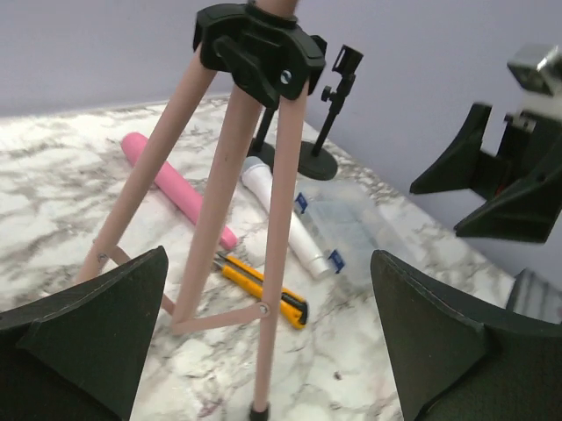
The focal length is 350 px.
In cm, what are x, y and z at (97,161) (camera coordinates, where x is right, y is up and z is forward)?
(-27.5, 7.8, 50.5)

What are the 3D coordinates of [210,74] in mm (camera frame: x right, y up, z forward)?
(-35, 67, 163)

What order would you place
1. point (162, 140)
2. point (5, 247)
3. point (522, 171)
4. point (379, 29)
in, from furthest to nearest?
1. point (379, 29)
2. point (5, 247)
3. point (522, 171)
4. point (162, 140)

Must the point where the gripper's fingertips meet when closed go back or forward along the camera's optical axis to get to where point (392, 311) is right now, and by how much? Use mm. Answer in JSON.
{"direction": "back", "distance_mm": 28}

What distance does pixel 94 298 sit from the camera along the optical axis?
92 millimetres

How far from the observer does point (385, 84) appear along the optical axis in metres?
0.743

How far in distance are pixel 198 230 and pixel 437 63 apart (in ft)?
2.080

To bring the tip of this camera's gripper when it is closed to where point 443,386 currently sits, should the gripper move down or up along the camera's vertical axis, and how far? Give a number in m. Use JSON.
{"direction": "down", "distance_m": 0.023}

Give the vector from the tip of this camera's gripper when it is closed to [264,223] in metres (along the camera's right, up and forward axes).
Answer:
(-0.023, 0.006, 0.382)

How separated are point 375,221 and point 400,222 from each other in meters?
0.115

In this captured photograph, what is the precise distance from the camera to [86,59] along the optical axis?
54.4cm

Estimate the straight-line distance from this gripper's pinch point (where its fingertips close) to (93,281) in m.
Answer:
0.068

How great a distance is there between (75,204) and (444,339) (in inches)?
18.35

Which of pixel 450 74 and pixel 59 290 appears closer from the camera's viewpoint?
pixel 59 290

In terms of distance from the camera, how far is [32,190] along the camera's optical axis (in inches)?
16.79

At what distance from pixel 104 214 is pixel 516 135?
485mm

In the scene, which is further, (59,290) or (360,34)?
(360,34)

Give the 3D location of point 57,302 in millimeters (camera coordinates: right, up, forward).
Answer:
(-58, -23, 88)

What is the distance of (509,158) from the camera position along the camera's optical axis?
0.358 meters

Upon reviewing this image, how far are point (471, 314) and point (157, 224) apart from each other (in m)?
0.434

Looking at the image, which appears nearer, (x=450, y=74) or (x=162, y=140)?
(x=162, y=140)

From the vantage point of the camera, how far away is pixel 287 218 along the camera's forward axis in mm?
204

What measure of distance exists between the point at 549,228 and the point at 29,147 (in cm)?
63.2

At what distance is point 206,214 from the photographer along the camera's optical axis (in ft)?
0.786

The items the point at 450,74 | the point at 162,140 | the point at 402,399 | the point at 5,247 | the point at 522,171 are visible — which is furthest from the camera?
the point at 450,74

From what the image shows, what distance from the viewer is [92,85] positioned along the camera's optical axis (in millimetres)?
578

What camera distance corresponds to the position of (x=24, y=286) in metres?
0.341
